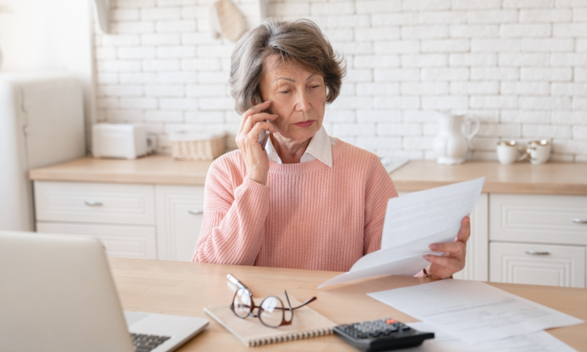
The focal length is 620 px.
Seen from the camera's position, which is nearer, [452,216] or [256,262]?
[452,216]

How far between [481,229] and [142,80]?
2.06m

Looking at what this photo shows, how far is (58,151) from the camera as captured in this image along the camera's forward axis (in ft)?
11.0

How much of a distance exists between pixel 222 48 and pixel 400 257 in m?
2.30

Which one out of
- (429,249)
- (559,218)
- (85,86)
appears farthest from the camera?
(85,86)

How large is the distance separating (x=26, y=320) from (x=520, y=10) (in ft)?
8.88

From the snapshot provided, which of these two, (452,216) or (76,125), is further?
(76,125)

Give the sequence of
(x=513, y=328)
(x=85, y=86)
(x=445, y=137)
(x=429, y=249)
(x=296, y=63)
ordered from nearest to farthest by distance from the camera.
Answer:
1. (x=513, y=328)
2. (x=429, y=249)
3. (x=296, y=63)
4. (x=445, y=137)
5. (x=85, y=86)

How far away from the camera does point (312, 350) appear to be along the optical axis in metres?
1.08

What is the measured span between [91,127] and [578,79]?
104 inches

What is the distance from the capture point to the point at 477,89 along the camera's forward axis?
307cm

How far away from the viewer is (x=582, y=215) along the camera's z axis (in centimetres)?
250

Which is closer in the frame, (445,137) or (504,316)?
(504,316)

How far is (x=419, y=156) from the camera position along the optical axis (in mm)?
3201

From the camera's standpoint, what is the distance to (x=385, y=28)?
3.15m

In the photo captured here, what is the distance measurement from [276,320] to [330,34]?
230 cm

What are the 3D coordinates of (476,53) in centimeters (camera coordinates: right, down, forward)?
(90, -60, 305)

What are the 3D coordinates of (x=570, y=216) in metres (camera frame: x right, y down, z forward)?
(1.13, 0.16, 2.51)

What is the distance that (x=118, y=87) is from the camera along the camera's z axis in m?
3.59

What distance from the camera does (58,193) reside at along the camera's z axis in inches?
123

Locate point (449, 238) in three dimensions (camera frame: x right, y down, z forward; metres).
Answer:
(0.35, 0.14, 1.40)

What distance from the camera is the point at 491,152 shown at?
3109 mm

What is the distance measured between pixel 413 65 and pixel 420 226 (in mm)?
1977
